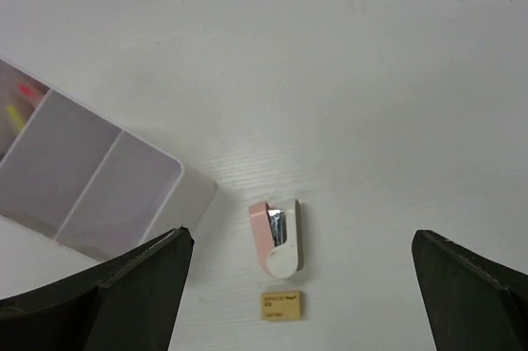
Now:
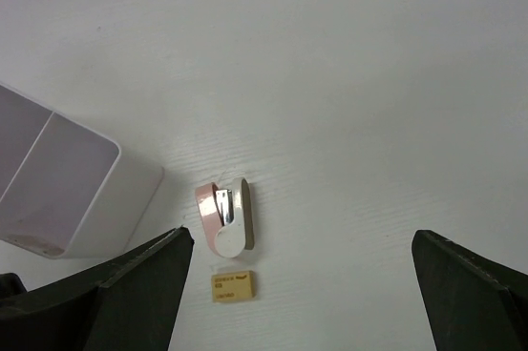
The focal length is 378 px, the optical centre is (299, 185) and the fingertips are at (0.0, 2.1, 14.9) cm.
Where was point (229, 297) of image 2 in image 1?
[277, 316]
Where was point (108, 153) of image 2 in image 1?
[171, 170]
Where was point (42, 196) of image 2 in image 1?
[108, 209]
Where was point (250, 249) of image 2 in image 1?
[300, 269]
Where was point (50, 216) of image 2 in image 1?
[116, 229]
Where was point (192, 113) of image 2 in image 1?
[246, 130]
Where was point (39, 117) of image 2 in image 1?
[109, 134]
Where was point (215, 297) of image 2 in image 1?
[263, 315]
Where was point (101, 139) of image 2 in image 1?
[166, 157]
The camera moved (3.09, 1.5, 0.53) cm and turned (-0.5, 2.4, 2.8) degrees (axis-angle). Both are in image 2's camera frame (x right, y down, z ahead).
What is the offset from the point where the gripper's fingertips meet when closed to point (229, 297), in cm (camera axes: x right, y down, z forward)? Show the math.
Same point in image 1: (277, 316)
Lens distortion: small
With the camera's turn undone = (277, 316) rotated by (0.5, -2.4, -2.8) degrees = (268, 314)
Disparity in x = 268 - 229 = 39 px
Pixels from centre = 268 - 299 = -31 px
Depth = (focal length · move right - pixels from centre · move ahead) / disparity = (378 · 3.09 - (-31) · 0.53) / 39 = (1168.02 - (-16.43)) / 39 = 1184.45 / 39 = 30.4 cm
Right of the camera = (x - centre x) · depth / focal length = (229 - 299) · 30.4 / 378 = -5.6 cm
Down from the camera = (y - centre y) · depth / focal length = (297 - 185) · 30.4 / 378 = 9.0 cm
From the fingertips = (right, down, depth) - fingertips = (-5.6, 9.0, 30.4) - (0.0, 2.1, 14.9) = (-5.6, 6.9, 15.5) cm
Would closing now pinch that exact spot? no
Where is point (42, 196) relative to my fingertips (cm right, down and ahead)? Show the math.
Same point in image 1: (108, 209)
Lens distortion: small
With the camera's turn undone = (108, 209) rotated by (0.5, -2.4, -2.8) degrees = (89, 216)
Disparity in x = 89 - 42 = 47 px
Pixels from centre = 89 - 299 = -210 px
Depth = (focal length · move right - pixels from centre · move ahead) / disparity = (378 · 3.09 - (-210) · 0.53) / 47 = (1168.02 - (-111.3)) / 47 = 1279.32 / 47 = 27.2 cm
Right of the camera ≈ -18.8 cm
Down from the camera ≈ 0.8 cm
From the fingertips = (right, down, depth) - fingertips = (-18.8, 0.8, 27.2) - (0.0, 2.1, 14.9) = (-18.8, -1.3, 12.3) cm
Would closing now pinch that exact spot? no
